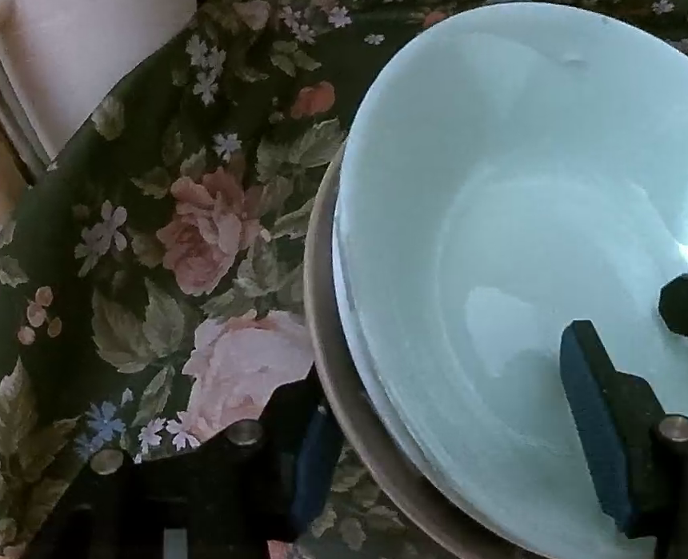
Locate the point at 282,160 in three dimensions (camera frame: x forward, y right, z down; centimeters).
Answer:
(20.4, -2.7, -5.0)

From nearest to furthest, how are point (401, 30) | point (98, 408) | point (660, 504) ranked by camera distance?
point (660, 504), point (98, 408), point (401, 30)

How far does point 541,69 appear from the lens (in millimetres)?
121

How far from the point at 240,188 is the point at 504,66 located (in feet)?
0.403

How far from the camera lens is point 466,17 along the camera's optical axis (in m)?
0.106

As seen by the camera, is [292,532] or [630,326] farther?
[630,326]

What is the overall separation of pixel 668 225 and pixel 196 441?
0.170 metres

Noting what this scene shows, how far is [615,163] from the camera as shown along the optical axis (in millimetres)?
136

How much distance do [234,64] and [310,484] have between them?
6.61 inches

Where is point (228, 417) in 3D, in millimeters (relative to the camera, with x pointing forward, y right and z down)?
(151, -38, 44)

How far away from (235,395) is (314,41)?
18.2 centimetres

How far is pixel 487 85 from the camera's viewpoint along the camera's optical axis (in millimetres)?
120

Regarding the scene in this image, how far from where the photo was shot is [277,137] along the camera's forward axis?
0.212 metres

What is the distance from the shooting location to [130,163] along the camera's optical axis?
15.4 centimetres

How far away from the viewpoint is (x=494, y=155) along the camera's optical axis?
0.434 ft

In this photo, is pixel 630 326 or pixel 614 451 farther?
pixel 630 326

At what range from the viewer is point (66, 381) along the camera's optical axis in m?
0.150

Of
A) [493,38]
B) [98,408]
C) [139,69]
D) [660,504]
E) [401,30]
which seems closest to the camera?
[660,504]

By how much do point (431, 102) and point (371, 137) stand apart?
0.083ft

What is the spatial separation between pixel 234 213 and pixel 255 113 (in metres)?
0.047

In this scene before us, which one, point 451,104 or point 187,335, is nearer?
point 451,104

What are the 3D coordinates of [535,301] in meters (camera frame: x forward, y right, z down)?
(0.130, 0.053, 0.007)

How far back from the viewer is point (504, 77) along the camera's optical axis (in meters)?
0.120
